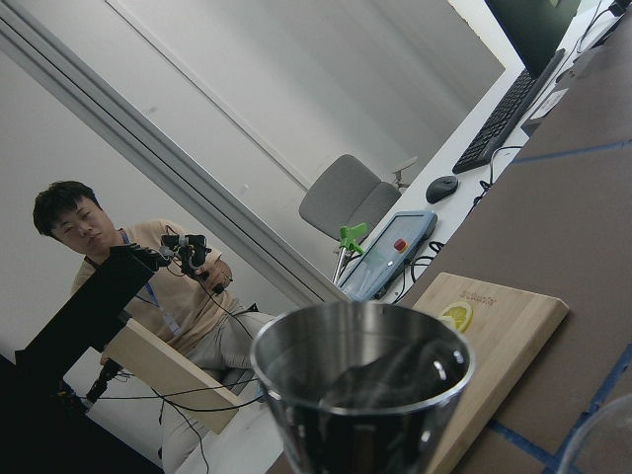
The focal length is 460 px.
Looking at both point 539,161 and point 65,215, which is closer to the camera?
point 539,161

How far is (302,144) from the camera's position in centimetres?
268.1

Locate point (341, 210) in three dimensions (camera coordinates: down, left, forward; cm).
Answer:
(-14.2, -12.2, 226.3)

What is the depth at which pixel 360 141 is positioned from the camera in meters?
2.780

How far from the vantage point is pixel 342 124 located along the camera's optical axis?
9.008 feet

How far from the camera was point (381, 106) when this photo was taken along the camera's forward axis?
2808mm

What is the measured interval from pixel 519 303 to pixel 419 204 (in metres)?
0.833

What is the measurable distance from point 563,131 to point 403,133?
2174mm

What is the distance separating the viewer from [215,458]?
3.898 ft

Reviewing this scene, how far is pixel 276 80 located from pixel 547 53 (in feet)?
6.329

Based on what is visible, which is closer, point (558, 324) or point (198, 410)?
point (558, 324)

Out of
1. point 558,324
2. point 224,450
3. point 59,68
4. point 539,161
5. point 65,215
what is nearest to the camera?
point 558,324

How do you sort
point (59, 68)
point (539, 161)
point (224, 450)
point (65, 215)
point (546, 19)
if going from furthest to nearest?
point (65, 215)
point (224, 450)
point (546, 19)
point (539, 161)
point (59, 68)

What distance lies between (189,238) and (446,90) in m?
1.856

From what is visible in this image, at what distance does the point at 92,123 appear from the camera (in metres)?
0.616

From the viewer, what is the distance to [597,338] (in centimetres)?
41.6

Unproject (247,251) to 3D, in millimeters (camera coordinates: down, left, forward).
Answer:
(17, 101, 671)

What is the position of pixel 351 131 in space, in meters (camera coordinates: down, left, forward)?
(-0.649, -0.208, 2.762)

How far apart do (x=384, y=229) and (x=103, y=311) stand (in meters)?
0.786

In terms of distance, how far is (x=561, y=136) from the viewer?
0.731m

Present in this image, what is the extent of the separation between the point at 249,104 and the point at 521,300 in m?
2.327

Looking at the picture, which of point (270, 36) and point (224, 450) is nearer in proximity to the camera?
point (224, 450)

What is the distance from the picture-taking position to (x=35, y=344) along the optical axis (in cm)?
117.2
